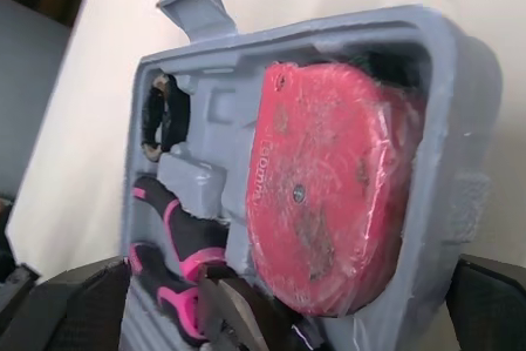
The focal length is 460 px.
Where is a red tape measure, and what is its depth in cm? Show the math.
Pixel: (328, 177)
Edge pixels: (306, 315), (349, 66)
Apparent size = √((349 − 306)² + (315 − 66)²) = 253 px
True size ≈ 5.4 cm
Depth = focal length × true size ÷ apparent size = 460 × 5.4 ÷ 253 = 9.8 cm
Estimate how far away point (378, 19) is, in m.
0.084
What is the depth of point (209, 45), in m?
0.153
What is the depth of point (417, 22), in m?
0.078
